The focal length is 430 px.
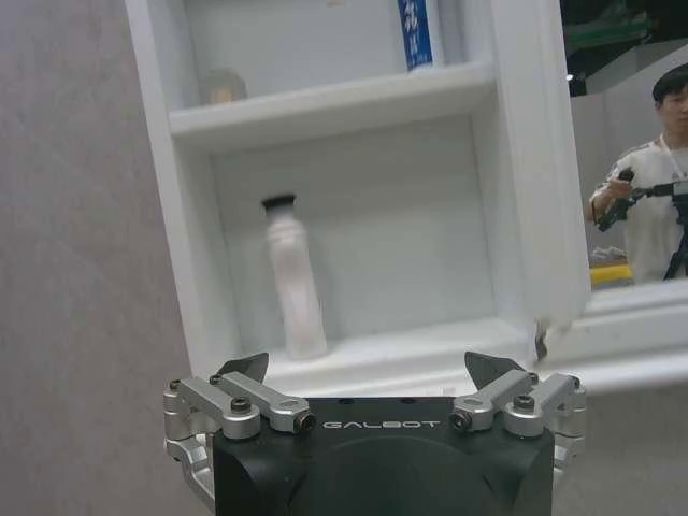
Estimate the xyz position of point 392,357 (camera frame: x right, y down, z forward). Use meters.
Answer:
(0.039, 0.079, 0.352)

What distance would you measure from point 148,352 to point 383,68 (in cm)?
37.8

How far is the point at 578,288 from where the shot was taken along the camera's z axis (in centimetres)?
30.9

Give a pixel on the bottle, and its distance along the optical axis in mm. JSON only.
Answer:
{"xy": [295, 277], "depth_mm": 363}

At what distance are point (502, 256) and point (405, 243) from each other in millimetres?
101

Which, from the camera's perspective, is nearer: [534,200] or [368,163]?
[534,200]

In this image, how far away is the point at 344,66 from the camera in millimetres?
425

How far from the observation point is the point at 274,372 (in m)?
0.36

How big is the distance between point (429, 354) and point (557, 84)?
0.23 metres

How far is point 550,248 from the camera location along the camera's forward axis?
1.005ft

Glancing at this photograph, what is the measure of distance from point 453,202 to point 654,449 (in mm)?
328

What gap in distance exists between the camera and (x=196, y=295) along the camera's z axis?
0.34 meters

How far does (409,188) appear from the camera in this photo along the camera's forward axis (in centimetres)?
42.9

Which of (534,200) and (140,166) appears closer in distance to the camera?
(534,200)

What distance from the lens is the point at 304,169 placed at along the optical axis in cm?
43.0

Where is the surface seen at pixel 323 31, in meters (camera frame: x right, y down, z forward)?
(-0.023, -0.231, 0.418)

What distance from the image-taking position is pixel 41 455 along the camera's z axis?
444 millimetres
